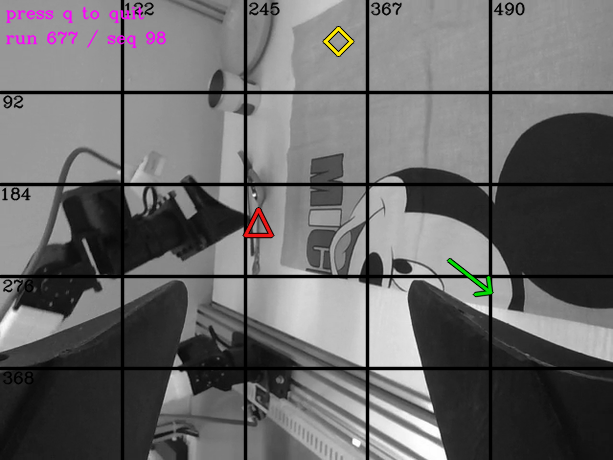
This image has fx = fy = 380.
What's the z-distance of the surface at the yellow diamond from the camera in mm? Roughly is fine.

Roughly 561 mm

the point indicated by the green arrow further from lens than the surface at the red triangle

No

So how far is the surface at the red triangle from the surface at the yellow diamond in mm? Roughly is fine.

Roughly 346 mm

